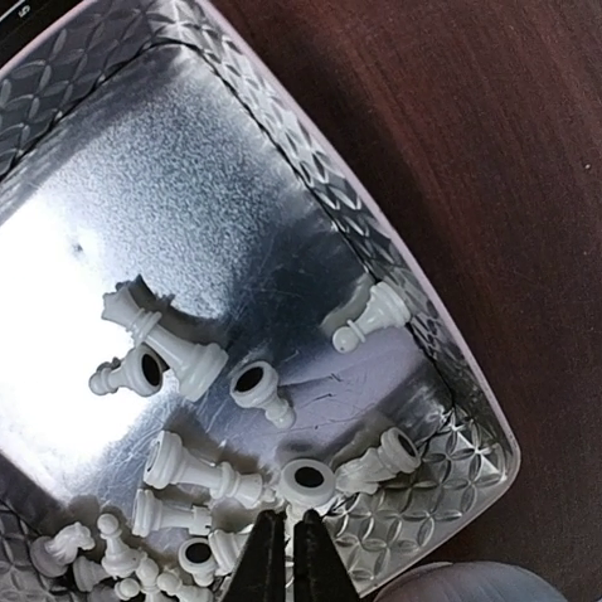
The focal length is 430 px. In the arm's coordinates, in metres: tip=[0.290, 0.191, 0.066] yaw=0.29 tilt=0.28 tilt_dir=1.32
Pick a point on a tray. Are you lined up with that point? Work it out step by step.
Tray: pixel (135, 147)
Going straight down, the gripper lands at: (267, 429)
Offset right in the picture ~ -0.037 m
Offset up in the picture ~ 0.095 m
Picture right, in the arm's axes = (cos(yaw), sin(yaw)) = (cos(0.29), sin(0.29)) = (0.958, 0.286)
Picture up, in the arm's axes = (-sin(yaw), cos(yaw)) = (-0.286, 0.958)
Move = offset right * picture right + offset up * picture up = -0.037 * (0.958, 0.286) + 0.095 * (-0.286, 0.958) = (-0.063, 0.080) m
Goal = tip + move = (0.290, 0.191) + (-0.063, 0.080) = (0.227, 0.271) m
Distance to move = sqrt((-0.063)**2 + 0.080**2) = 0.102 m
Lined up (within 0.02 m)? 0.102 >= 0.02, so no
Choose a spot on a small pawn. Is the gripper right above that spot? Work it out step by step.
Small pawn: pixel (52, 553)
Going straight down, the gripper lands at: (267, 429)
Offset right in the picture ~ -0.087 m
Offset up in the picture ~ -0.047 m
Picture right, in the arm's axes = (cos(yaw), sin(yaw)) = (cos(0.29), sin(0.29)) = (0.958, 0.286)
Picture up, in the arm's axes = (-sin(yaw), cos(yaw)) = (-0.286, 0.958)
Move = offset right * picture right + offset up * picture up = -0.087 * (0.958, 0.286) + (-0.047) * (-0.286, 0.958) = (-0.070, -0.070) m
Goal = tip + move = (0.290, 0.191) + (-0.070, -0.070) = (0.220, 0.121) m
Distance to move = sqrt((-0.070)**2 + (-0.070)**2) = 0.099 m
Lined up (within 0.02 m)? 0.099 >= 0.02, so no
